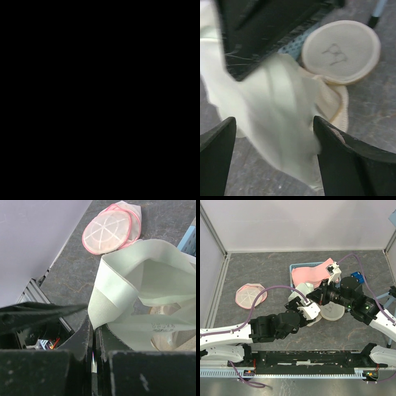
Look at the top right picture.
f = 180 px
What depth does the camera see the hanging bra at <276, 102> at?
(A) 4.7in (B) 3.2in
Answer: (A)
